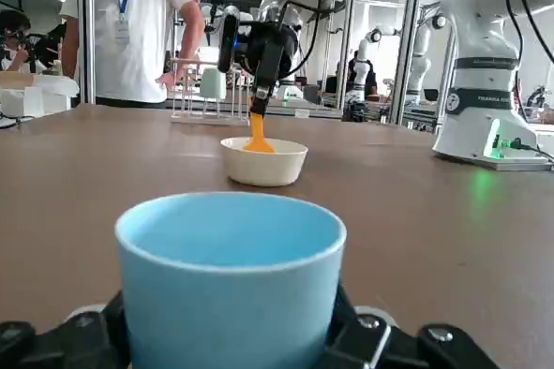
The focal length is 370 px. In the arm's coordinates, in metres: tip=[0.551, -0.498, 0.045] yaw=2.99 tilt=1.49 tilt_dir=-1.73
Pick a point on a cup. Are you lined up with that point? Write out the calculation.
Cup: pixel (230, 287)
Spot straight below the gripper: (238, 278)
Error right in the picture ≈ 0.000 m
Error up in the picture ≈ -0.066 m
Picture right, in the arm's axes = (cos(yaw), sin(yaw)) = (cos(2.99), sin(2.99)) = (-0.989, 0.151)
Picture up, in the arm's axes = (-sin(yaw), cos(yaw)) = (-0.151, -0.989)
Move = error right × picture right + error up × picture up = 0.000 × (-0.989, 0.151) + (-0.066) × (-0.151, -0.989) = (0.010, 0.065) m
New position = tip + move = (0.551, -0.498) + (0.010, 0.065) = (0.561, -0.433) m
Length of the move = √(0.010² + 0.065²) = 0.066 m
Lined up (within 0.02 m)? 0.066 ≥ 0.02, so no
